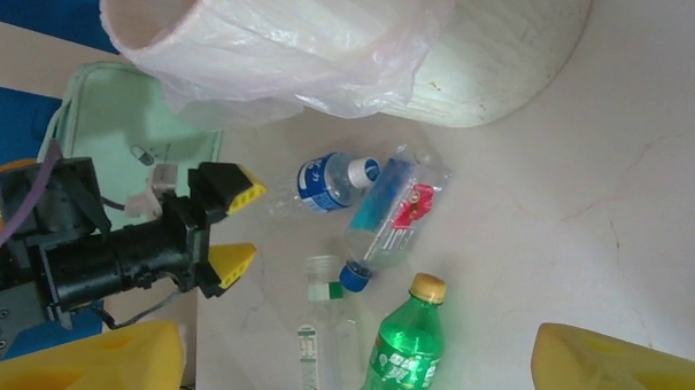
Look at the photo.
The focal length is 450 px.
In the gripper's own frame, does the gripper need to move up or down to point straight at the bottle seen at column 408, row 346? down
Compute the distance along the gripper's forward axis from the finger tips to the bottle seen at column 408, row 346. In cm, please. around 21.5 cm
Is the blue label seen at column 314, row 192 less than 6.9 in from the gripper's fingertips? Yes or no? no
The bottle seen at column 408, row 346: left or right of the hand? right
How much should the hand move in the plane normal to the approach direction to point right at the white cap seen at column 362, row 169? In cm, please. right by 0.6 cm / down by 12.5 cm
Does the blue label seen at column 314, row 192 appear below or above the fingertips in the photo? above
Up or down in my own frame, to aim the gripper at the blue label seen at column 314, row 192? down
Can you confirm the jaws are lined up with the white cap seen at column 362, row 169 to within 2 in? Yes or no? no
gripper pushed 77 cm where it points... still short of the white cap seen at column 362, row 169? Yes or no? no
